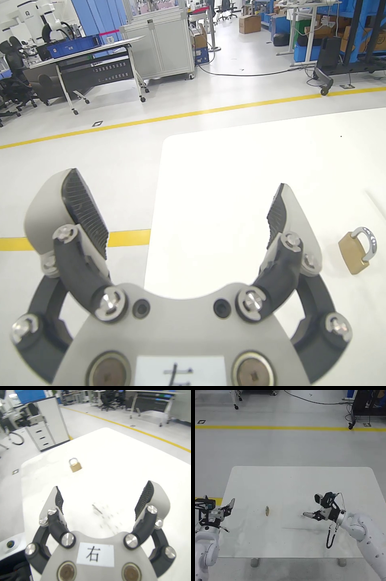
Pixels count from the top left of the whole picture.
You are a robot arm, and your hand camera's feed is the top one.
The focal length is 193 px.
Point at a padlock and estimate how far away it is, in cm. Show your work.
Position in the image: (356, 254)
Endpoints: (350, 231), (368, 266)
Size in pixels = √((368 - 350)² + (266 - 231)²) = 39 px
Real size ≈ 4.4 cm
Distance from the camera = focal length · real size / size in pixels = 193 · 4.4 / 39 = 21.8 cm
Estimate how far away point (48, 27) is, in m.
2.67
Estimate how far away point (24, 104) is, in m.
3.60
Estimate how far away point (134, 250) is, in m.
1.09
